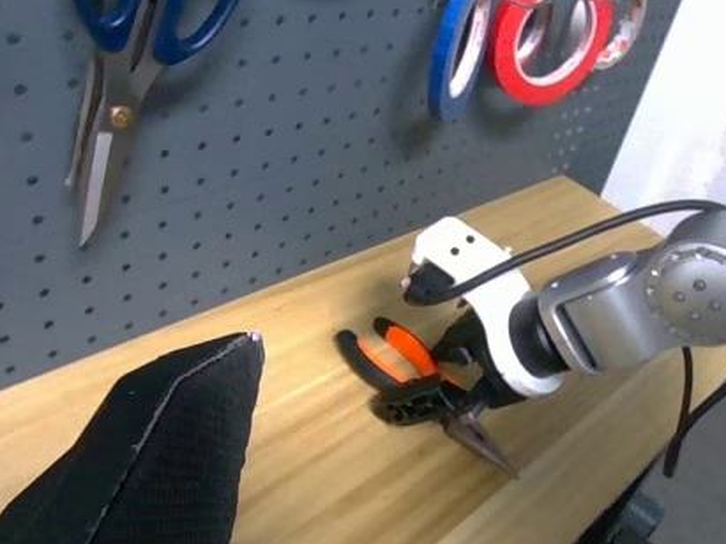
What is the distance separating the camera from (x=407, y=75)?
0.505m

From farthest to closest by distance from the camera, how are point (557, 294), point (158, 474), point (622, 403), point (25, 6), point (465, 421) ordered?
point (622, 403) → point (465, 421) → point (557, 294) → point (25, 6) → point (158, 474)

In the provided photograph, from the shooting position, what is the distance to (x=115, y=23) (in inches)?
12.26

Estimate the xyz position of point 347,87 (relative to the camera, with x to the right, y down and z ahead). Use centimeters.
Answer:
(-0.9, -12.3, 47.4)

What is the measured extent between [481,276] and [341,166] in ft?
0.531

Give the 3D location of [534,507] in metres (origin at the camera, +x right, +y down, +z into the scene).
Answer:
(0.106, 0.146, 0.416)

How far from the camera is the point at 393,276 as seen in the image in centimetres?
57.7

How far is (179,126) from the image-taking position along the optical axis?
1.321 feet

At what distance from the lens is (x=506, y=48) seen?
1.694 feet

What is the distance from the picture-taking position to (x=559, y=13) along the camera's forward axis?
0.577 metres

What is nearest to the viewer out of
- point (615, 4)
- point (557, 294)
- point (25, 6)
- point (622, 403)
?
point (25, 6)

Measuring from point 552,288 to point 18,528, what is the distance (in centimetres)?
35.8

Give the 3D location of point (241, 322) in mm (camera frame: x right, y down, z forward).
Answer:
(-85, 36, 506)

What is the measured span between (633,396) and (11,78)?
44.4 cm

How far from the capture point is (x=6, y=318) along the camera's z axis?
0.403 m

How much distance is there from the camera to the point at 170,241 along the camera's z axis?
45.1cm

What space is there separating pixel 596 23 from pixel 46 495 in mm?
580

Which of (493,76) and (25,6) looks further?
(493,76)

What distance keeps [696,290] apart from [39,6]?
0.324m

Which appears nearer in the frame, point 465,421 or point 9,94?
point 9,94

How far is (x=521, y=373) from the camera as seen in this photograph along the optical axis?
41.2cm

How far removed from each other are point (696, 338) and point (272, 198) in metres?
0.290

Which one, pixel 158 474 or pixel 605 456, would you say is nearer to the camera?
pixel 158 474
